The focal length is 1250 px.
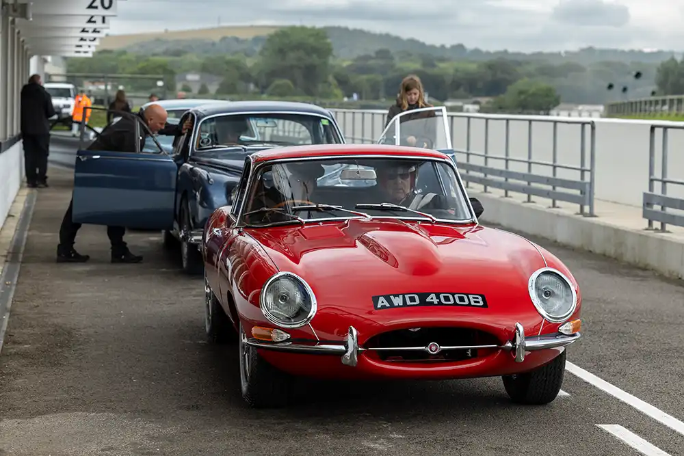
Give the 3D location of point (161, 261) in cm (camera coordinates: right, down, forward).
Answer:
(-186, 35, 1292)

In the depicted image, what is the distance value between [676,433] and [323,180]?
2.51 meters

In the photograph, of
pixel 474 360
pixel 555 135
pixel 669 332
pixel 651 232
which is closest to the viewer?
pixel 474 360

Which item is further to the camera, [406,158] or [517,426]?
[406,158]

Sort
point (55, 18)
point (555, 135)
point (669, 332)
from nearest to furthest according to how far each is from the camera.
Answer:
point (669, 332), point (555, 135), point (55, 18)

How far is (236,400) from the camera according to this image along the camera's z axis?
6.55 meters

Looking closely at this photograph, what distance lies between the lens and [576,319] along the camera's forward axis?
6.17 metres

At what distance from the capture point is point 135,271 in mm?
12109

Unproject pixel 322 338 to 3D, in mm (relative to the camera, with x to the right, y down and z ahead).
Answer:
(-91, 515, 5820)

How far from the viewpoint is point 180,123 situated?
43.6ft

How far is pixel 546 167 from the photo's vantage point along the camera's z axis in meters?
19.5

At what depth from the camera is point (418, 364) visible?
19.4ft

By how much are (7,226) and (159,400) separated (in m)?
9.60

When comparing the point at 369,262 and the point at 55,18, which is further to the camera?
the point at 55,18

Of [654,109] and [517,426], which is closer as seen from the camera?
[517,426]

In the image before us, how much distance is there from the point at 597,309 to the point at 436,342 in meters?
4.28

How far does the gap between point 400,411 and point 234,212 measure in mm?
2070

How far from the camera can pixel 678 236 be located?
12656 mm

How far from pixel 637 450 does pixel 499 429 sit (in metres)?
0.68

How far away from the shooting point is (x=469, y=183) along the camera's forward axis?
21.1 metres

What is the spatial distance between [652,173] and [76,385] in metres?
7.98

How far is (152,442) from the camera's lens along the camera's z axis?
5715 mm

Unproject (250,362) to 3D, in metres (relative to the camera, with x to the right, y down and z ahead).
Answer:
(-0.45, 0.67, 6.20)
